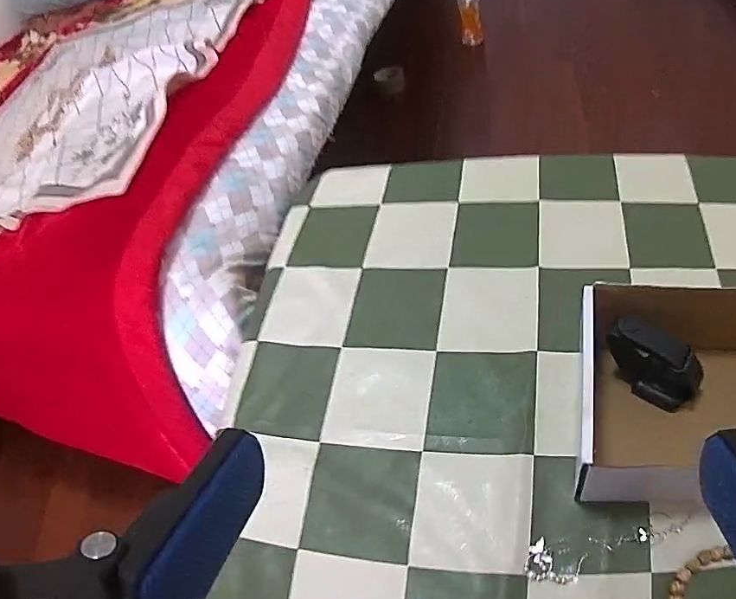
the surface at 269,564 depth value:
32.6 cm
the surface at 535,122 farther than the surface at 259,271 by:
69.7 cm
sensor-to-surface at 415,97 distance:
142.8 cm
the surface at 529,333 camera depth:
38.1 cm
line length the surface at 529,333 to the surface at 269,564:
25.2 cm
